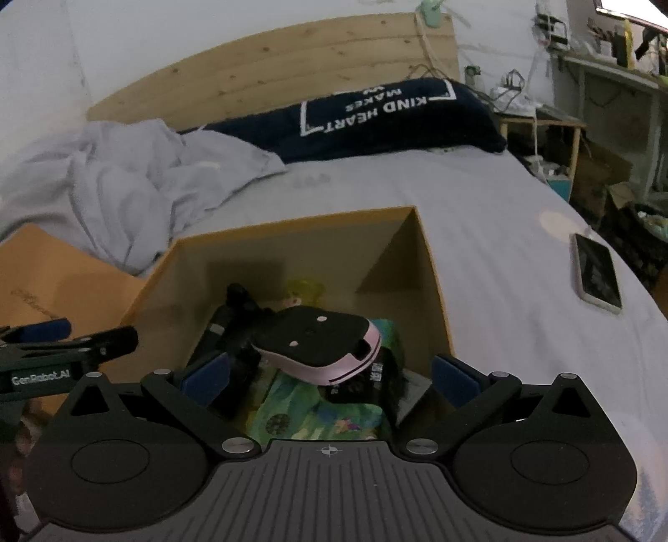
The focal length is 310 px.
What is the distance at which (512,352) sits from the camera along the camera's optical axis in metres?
0.280

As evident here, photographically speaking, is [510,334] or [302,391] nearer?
[302,391]

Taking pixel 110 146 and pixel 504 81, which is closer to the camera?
pixel 110 146

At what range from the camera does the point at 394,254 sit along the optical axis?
0.343 metres

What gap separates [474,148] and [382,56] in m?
0.484

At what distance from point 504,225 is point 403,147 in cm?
37.7

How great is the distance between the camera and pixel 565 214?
0.448m

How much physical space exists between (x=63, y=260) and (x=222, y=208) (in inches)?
14.75

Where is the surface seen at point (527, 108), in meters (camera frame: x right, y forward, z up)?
(0.578, 0.682, 0.505)

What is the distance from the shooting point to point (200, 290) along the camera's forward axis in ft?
1.286

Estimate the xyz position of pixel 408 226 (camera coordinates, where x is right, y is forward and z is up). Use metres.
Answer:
(0.082, 0.317, 0.056)

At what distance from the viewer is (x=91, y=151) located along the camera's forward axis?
607 millimetres

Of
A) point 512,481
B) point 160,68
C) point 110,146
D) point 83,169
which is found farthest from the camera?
point 160,68

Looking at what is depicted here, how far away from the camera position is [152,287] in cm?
30.5

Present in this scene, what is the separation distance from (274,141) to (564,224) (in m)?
0.728

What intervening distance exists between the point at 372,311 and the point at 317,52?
929mm

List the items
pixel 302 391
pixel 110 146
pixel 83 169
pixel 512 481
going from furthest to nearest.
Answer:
pixel 110 146 → pixel 83 169 → pixel 302 391 → pixel 512 481

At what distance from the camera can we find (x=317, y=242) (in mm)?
341

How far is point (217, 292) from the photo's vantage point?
15.75 inches

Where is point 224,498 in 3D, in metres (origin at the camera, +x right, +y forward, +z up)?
(-0.017, 0.041, -0.036)

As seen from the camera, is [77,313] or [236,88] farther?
[236,88]

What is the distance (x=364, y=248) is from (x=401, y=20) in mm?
951

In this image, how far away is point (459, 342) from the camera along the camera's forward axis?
30.5 cm
